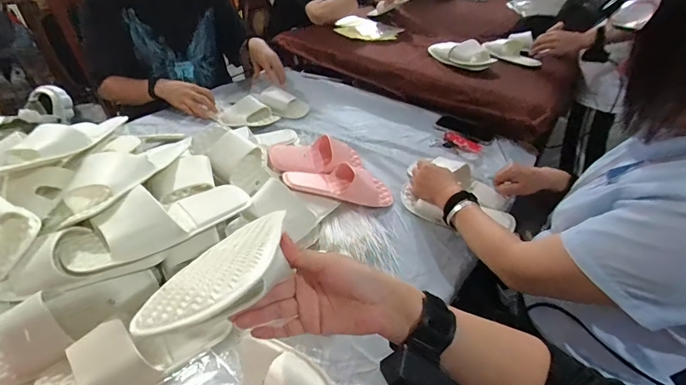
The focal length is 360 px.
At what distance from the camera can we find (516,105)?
916mm

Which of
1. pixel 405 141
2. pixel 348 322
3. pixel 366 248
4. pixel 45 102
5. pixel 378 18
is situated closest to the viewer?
pixel 348 322

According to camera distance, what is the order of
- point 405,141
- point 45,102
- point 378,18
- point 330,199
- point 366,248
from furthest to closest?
point 378,18 → point 45,102 → point 405,141 → point 330,199 → point 366,248

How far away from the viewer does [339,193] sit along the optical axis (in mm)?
730

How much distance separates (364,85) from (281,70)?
262 millimetres

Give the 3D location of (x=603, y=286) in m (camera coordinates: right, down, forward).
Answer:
(0.317, 0.115, 0.441)

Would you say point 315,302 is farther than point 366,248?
No

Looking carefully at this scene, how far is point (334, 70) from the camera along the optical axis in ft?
3.967

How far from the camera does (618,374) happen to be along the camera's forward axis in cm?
54.0

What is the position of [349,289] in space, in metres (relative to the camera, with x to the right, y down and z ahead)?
(0.006, 0.087, 0.322)

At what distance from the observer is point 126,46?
1036 mm

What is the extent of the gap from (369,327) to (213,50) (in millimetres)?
1110

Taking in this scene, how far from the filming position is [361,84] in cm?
115.9

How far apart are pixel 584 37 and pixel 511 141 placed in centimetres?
38.1

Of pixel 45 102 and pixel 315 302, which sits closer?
pixel 315 302

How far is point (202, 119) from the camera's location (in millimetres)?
1013

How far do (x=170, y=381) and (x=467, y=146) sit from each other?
0.785 m

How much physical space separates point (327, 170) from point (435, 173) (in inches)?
9.09

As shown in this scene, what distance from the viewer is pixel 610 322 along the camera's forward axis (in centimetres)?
50.1

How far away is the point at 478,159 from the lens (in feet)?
2.886

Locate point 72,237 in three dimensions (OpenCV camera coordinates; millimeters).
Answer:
(-394, 65, 520)

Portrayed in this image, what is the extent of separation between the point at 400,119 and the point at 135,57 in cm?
79.8

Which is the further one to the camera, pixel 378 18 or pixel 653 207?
pixel 378 18
